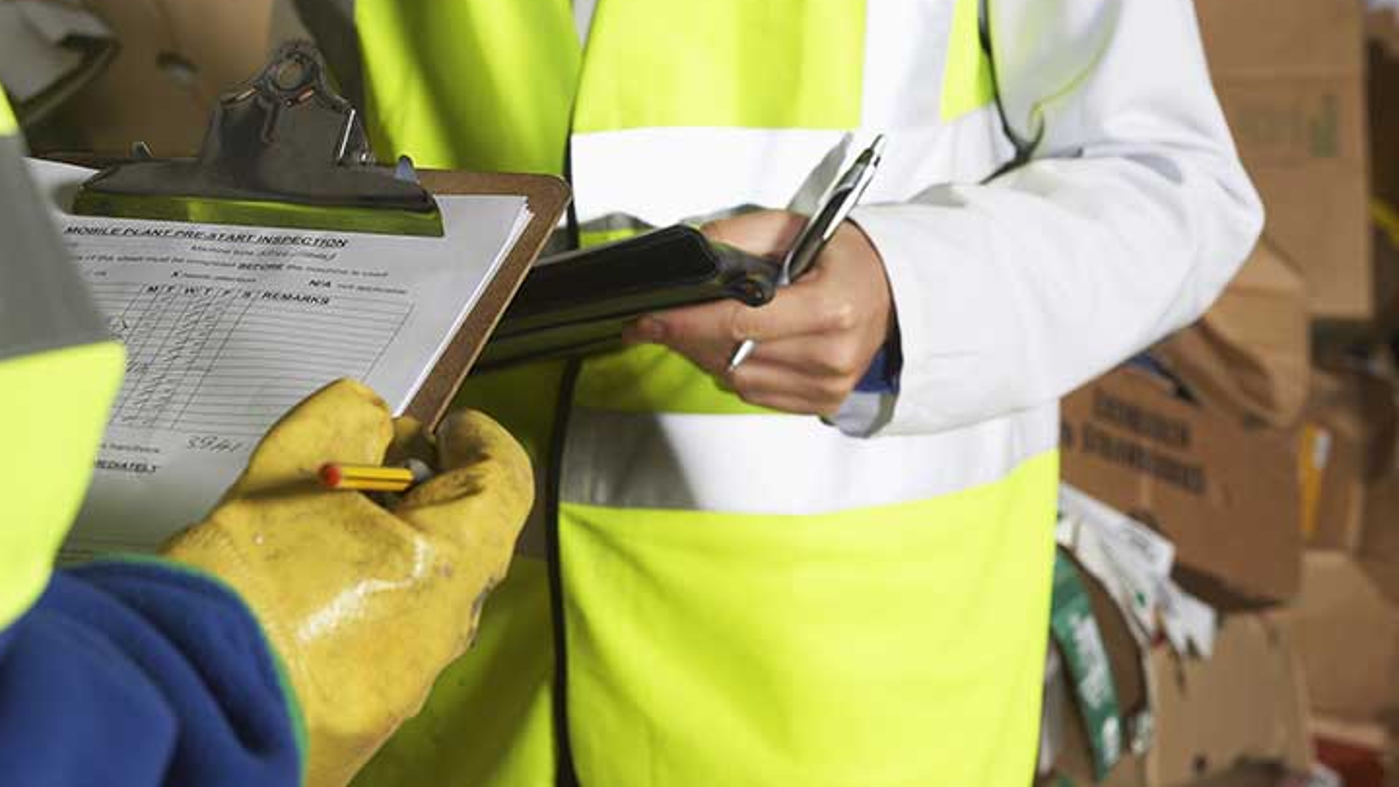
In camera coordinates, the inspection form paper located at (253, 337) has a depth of 37in.
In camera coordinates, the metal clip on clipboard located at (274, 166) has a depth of 39in.
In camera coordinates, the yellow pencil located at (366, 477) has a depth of 33in.
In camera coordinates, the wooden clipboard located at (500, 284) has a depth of 37in.
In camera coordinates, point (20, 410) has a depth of 26in.
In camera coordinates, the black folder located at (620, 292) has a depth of 38in.
